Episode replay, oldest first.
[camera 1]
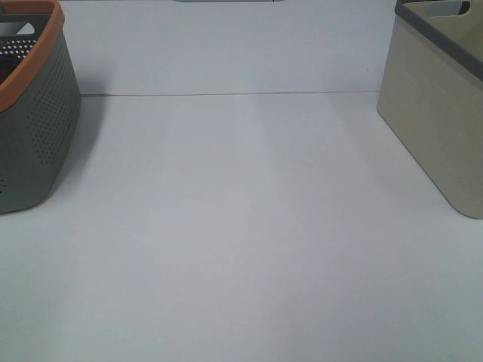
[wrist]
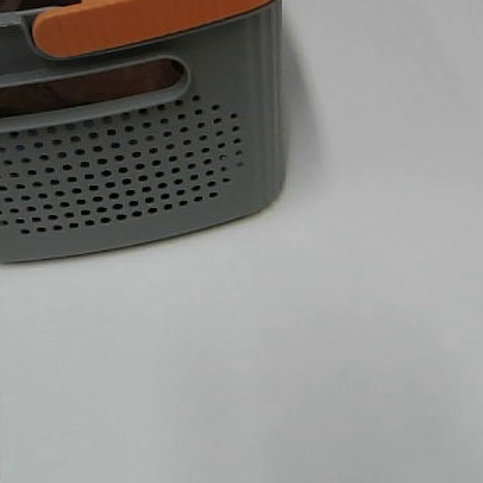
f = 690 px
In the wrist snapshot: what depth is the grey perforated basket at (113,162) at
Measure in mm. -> 409
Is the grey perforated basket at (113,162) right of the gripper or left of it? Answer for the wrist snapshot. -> left
